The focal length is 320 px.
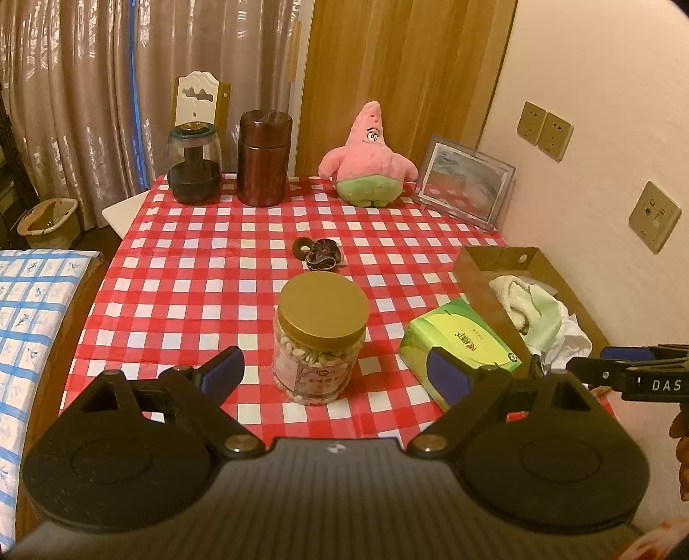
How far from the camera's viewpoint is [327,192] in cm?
74.4

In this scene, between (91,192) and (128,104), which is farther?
(91,192)

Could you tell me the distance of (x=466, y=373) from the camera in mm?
103

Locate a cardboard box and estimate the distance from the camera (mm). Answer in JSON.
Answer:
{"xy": [478, 276], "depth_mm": 496}

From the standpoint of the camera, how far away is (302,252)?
567mm

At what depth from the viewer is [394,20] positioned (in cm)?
55.1

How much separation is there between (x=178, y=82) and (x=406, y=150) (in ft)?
3.304

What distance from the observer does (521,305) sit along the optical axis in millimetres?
421

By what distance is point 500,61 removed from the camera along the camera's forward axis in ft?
2.054

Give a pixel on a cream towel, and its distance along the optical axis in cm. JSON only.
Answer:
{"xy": [519, 297], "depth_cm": 42.5}

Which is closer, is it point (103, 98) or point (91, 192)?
point (103, 98)

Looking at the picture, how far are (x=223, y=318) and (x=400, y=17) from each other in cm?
71.8

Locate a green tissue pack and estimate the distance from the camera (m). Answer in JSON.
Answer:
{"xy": [463, 345], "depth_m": 0.354}

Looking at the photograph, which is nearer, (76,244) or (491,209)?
(491,209)

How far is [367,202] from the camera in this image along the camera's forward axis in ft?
2.312

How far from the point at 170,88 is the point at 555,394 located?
1.734 meters

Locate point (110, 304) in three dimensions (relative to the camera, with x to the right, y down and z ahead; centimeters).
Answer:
(-35.2, 5.0, 41.2)

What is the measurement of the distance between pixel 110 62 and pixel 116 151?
51.3 centimetres

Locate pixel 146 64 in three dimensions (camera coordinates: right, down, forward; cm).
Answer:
(-90.9, -100.3, 110.2)

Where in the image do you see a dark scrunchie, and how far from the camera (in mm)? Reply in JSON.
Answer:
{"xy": [321, 254], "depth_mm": 535}

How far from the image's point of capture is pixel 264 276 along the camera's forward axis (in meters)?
0.520

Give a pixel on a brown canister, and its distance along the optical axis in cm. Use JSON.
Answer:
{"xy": [264, 160], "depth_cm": 60.5}

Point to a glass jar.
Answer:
[194, 166]
